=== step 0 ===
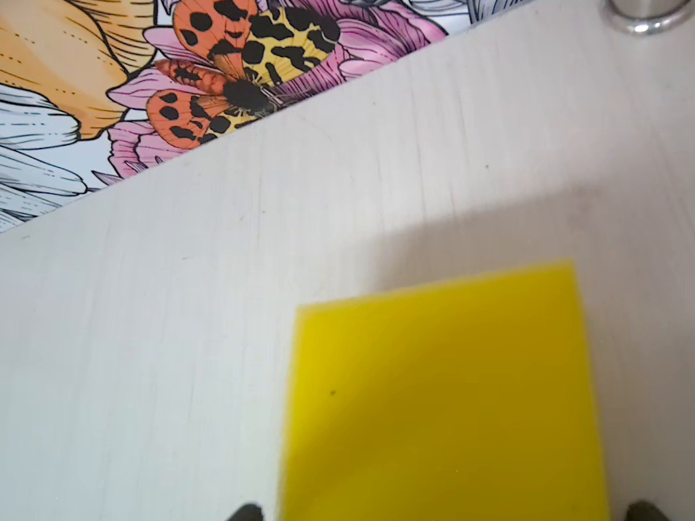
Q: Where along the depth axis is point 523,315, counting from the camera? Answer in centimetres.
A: I'd say 9.0 centimeters.
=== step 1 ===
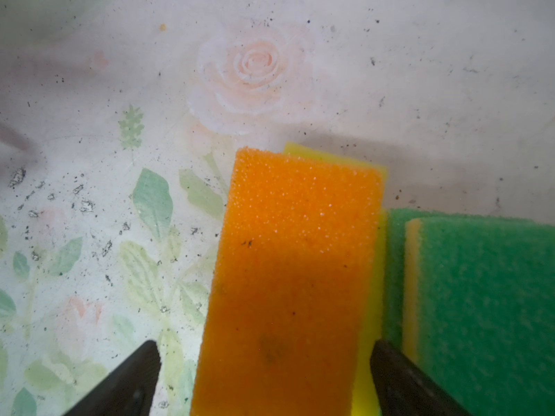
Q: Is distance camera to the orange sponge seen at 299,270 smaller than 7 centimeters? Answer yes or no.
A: No.
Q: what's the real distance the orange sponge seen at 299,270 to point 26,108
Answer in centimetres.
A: 26.3 centimeters
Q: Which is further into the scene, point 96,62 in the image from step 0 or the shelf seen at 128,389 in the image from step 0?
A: The farther one is point 96,62 in the image from step 0.
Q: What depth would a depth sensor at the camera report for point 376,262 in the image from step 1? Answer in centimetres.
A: I'd estimate 12.0 centimeters.
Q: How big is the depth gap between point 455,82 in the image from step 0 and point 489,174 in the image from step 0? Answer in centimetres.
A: That's about 2.3 centimeters.
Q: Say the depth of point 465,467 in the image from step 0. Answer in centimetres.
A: About 8.6 centimeters.
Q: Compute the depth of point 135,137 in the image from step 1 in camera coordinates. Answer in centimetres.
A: That's 18.3 centimeters.
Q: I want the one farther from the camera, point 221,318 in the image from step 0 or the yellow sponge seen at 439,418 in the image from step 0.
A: Probably point 221,318 in the image from step 0.
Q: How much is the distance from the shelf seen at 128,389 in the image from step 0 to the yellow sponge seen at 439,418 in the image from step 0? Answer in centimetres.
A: It's about 15.2 centimeters.
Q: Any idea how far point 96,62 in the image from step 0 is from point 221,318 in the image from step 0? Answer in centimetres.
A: Close to 21.2 centimeters.
